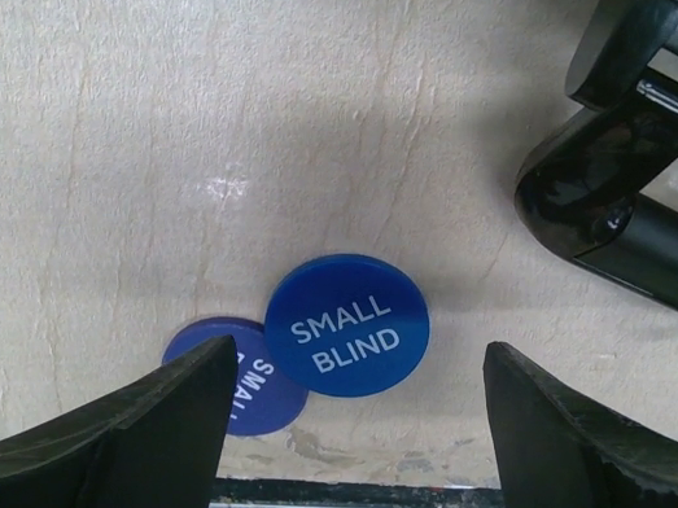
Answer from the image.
The spot at 354,156 has a depth from the camera of 14.5 centimetres.
The distance from the camera to the spot at 634,443 is 7.7 centimetres.
In the depth comparison of the spot at 31,442 and the spot at 499,7, the closer one is the spot at 31,442.
In camera coordinates, the spot at 167,71 has a depth of 14.1 centimetres.
The spot at 499,7 and the spot at 458,161 sit about 3.8 centimetres from each other.
